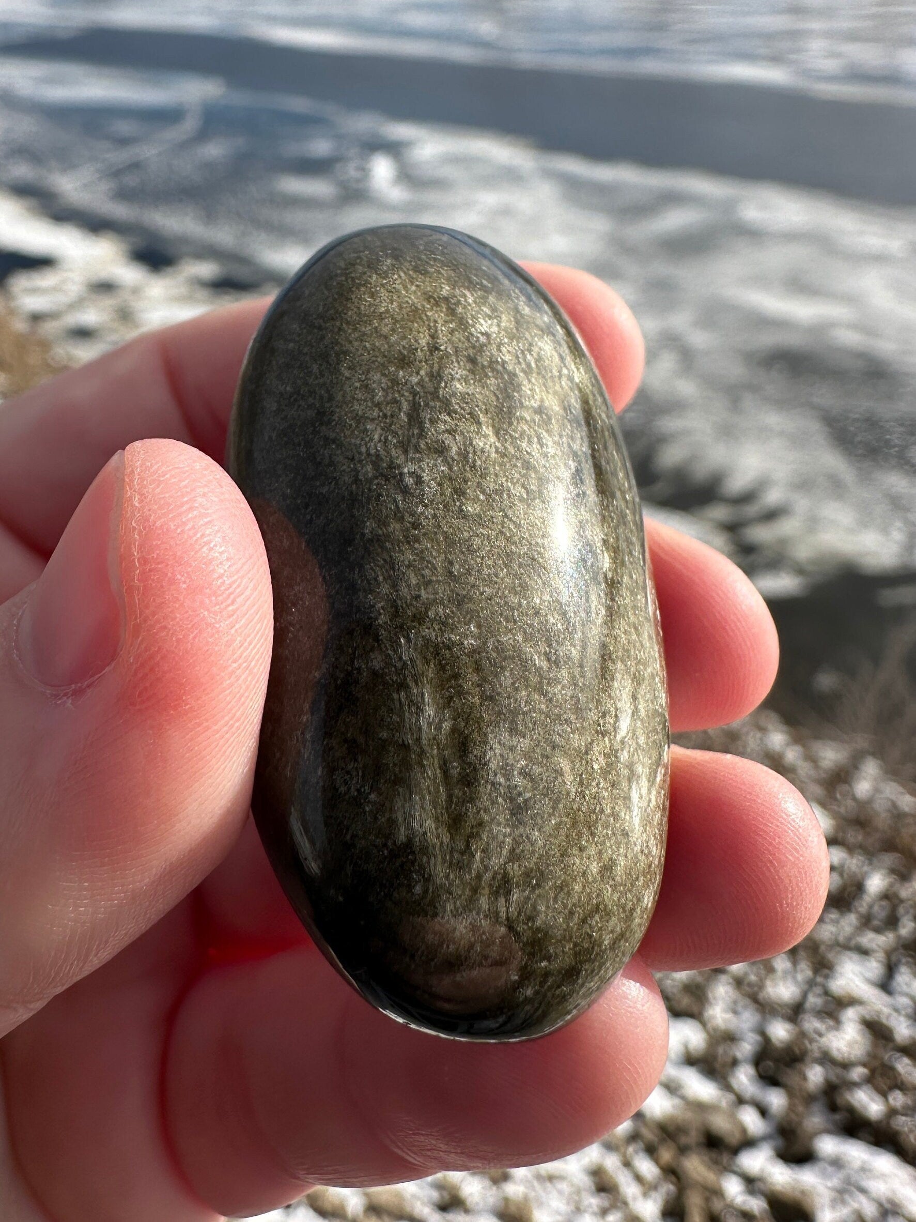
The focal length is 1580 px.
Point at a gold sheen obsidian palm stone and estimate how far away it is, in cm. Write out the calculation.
Position in the image: (450, 634)
Opposite edges: (401, 225), (505, 1038)
Span in the image = √((505 − 401)² + (1038 − 225)²) = 820 px
Real span ≈ 6.1 cm
Depth = focal length × real span / span in the image = 1580 × 6.1 / 820 = 11.8 cm
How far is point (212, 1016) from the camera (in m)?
0.141
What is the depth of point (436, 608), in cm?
11.6
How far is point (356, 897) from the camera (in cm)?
11.4
